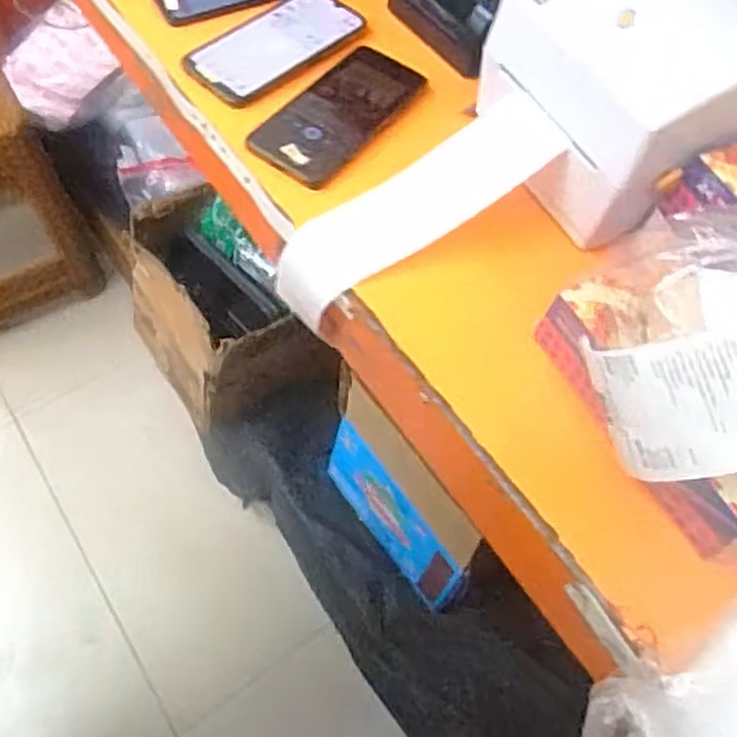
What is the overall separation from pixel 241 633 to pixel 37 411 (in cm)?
55.7

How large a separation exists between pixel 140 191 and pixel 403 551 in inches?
33.49

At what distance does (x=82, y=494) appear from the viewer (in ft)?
4.445

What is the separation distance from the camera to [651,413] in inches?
16.64

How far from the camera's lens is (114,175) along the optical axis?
147.0cm

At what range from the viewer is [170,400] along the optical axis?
55.56 inches

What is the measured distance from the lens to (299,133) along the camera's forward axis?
24.21 inches

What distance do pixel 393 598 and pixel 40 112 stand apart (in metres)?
1.177

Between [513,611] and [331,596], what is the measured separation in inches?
10.95

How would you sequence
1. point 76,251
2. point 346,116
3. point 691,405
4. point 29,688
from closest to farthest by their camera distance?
point 691,405
point 346,116
point 29,688
point 76,251

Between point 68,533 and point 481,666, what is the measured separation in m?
0.713

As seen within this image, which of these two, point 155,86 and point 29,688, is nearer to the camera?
point 155,86

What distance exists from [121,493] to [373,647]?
50.9 centimetres

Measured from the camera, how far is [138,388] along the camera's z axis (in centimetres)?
141.7

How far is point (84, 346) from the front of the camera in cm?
145.1

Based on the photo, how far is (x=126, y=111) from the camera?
4.964ft

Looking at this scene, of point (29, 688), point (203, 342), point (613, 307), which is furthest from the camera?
point (29, 688)

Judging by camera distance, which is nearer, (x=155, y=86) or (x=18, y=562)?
(x=155, y=86)

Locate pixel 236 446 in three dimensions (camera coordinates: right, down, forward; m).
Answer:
(-0.206, 0.116, 1.183)

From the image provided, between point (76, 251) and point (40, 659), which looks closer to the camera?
point (40, 659)

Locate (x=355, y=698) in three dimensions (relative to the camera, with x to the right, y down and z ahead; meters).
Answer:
(-0.023, 0.482, 1.188)

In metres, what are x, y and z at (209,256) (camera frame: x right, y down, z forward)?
(-0.242, -0.172, 1.128)

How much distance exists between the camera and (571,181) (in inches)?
21.81
